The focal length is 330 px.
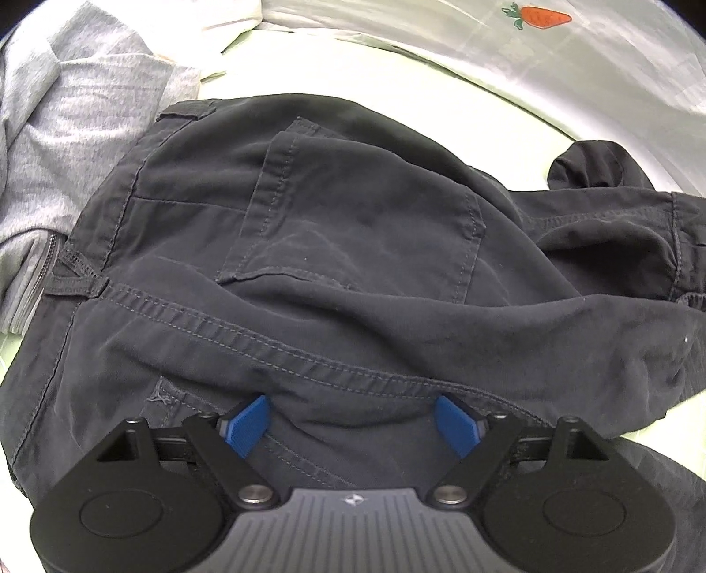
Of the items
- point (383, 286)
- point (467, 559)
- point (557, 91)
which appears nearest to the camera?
point (467, 559)

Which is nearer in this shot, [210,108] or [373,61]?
[210,108]

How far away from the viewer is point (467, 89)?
0.896ft

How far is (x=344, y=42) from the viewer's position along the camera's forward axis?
0.967 ft

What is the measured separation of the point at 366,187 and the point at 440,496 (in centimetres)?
16.2

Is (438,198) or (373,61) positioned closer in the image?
(438,198)

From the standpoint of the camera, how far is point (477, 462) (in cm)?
7.1

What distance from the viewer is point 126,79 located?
21.2 centimetres

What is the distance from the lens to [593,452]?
0.234 ft

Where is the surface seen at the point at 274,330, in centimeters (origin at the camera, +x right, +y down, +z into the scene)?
(-3.4, 0.5, 14.1)

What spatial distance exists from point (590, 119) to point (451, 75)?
166mm

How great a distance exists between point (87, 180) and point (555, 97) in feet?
1.539

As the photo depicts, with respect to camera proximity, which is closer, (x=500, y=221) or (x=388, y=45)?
(x=500, y=221)

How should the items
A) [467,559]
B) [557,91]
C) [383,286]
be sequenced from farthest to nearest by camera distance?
[557,91] → [383,286] → [467,559]

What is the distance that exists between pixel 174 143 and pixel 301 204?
112 millimetres

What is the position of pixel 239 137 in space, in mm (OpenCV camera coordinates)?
(-77, -123, 191)

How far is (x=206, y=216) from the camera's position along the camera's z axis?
6.82 inches

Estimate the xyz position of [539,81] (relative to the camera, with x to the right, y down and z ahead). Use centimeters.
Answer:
(20.4, -25.9, 24.7)

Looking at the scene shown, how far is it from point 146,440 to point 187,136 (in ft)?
0.659

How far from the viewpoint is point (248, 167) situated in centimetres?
17.8

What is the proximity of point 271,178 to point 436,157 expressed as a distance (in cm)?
10.5

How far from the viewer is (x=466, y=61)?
0.266 metres

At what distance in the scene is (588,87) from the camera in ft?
0.723
